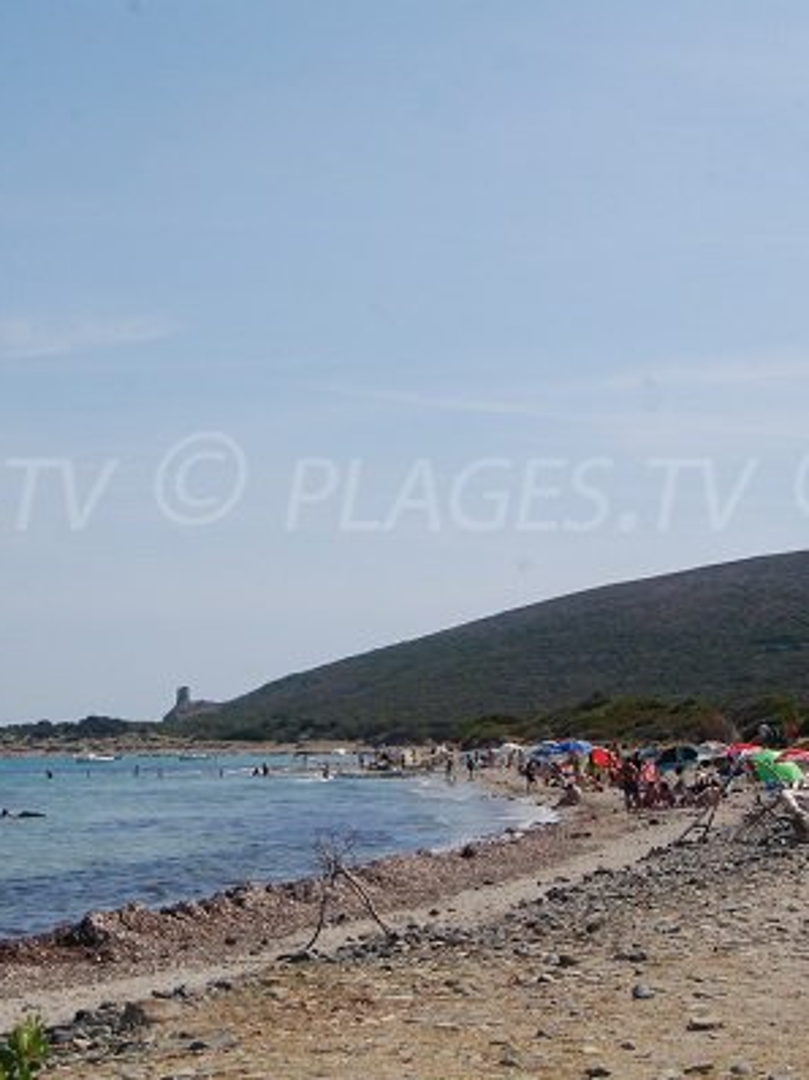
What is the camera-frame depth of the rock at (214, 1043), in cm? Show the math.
Edge pixels: (188, 1044), (236, 1041)
True size parallel to the image plane ≈ 30.2 cm
Size in the image = √((236 - 188)² + (1044 - 1041)²) = 48 px
Focal length ≈ 1580 px
Depth = focal length × true size / size in the image = 1580 × 30.2 / 48 = 994.1 cm
